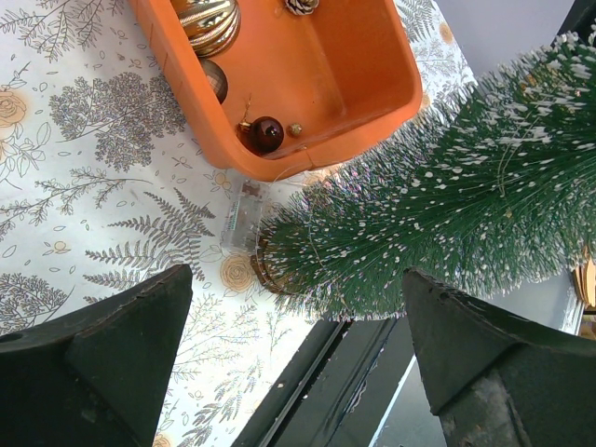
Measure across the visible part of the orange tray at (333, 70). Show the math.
Physical size ~ 27.3 cm
Opposite edges: (172, 90), (421, 90)
Apparent size = 421 - 172 = 249 px
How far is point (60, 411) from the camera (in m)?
0.068
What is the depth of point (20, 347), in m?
0.061
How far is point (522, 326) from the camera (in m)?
0.085
